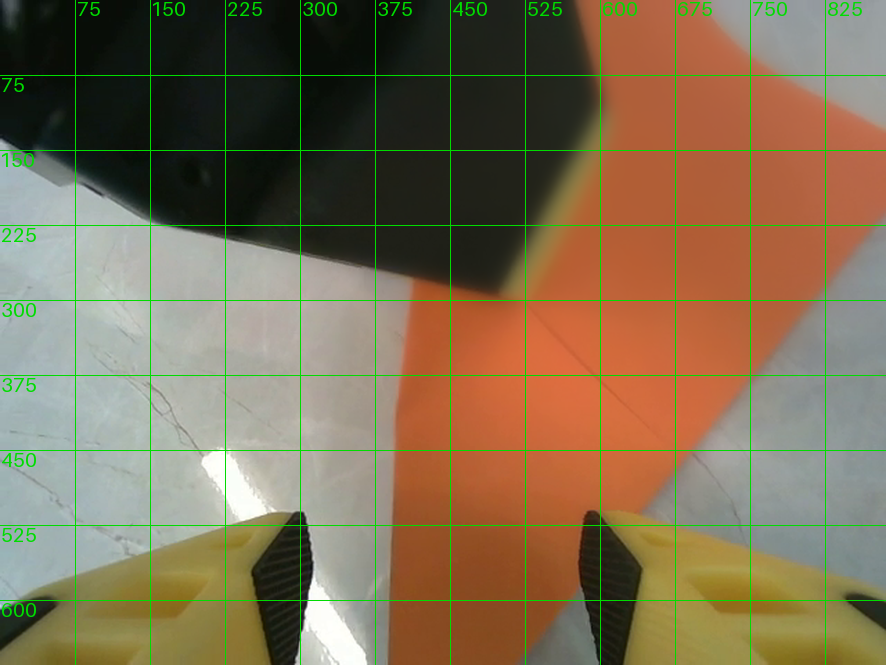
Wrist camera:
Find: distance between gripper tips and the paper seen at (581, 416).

5.4 cm.

